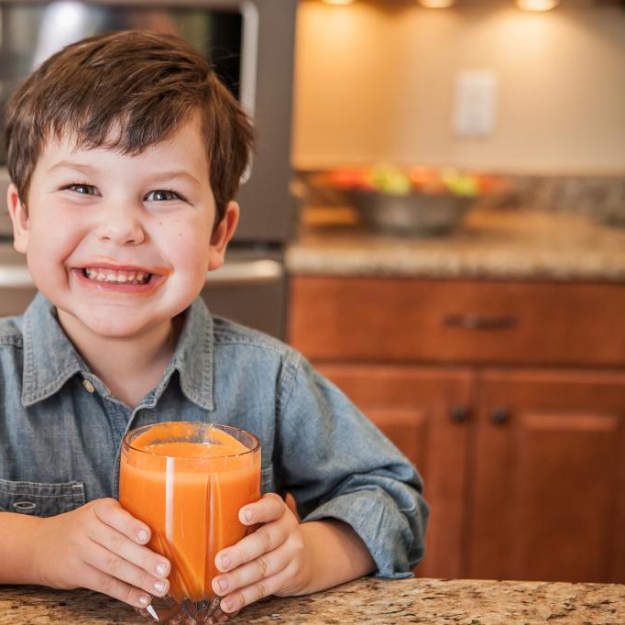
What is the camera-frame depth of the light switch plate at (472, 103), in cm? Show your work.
Edge pixels: (476, 69), (474, 137)
Real span across the view ≈ 17.3 cm
Span in the image = √((476 − 474)² + (137 − 69)²) = 68 px
Focal length ≈ 1100 px
Distance from the camera = focal length × real span ÷ span in the image = 1100 × 17.3 ÷ 68 = 279.9 cm
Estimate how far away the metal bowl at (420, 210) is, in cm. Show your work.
Edge pixels: (350, 198), (473, 204)
Real span across the view ≈ 26.8 cm
Span in the image = √((473 − 350)² + (204 − 198)²) = 123 px
Distance from the camera = focal length × real span ÷ span in the image = 1100 × 26.8 ÷ 123 = 239.7 cm
